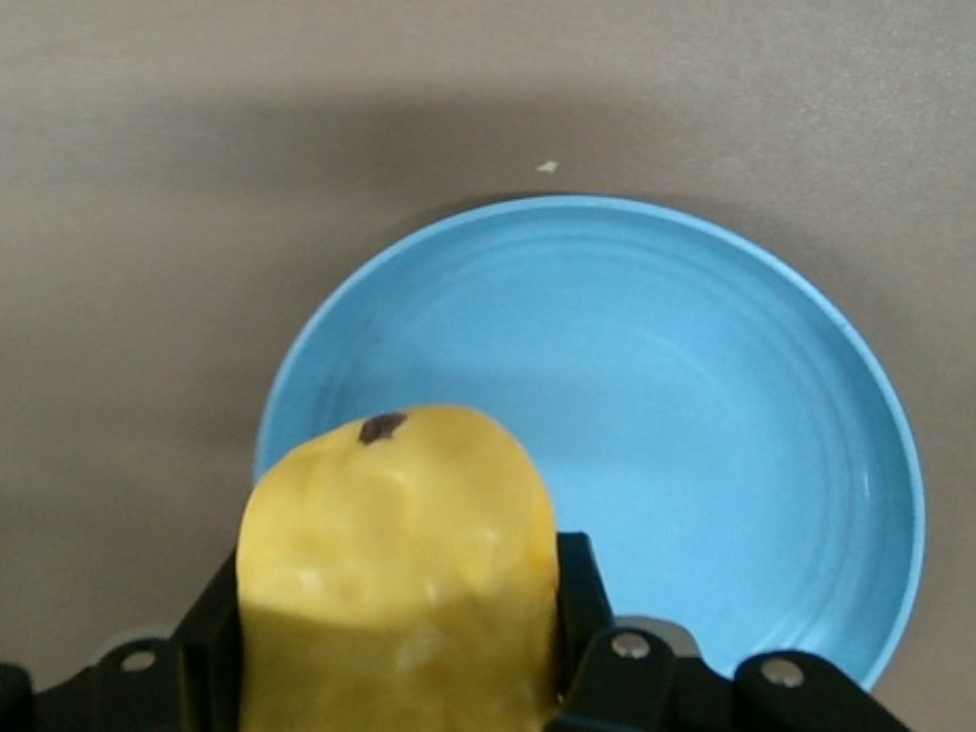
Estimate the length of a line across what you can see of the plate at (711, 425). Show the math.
Actual size: about 17.5 cm
Opposite edges: (340, 287), (923, 535)
Size in the image = sqrt((923 - 340)^2 + (535 - 287)^2) = 634 px
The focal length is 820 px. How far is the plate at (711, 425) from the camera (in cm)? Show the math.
Distance from the camera = focal length * actual size / size in the image = 820 * 17.5 / 634 = 22.6 cm
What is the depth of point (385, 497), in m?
0.120
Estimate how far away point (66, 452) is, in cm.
29.8
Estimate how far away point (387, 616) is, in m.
0.114
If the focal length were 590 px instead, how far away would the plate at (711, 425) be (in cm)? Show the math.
Distance from the camera = focal length * actual size / size in the image = 590 * 17.5 / 634 = 16.3 cm
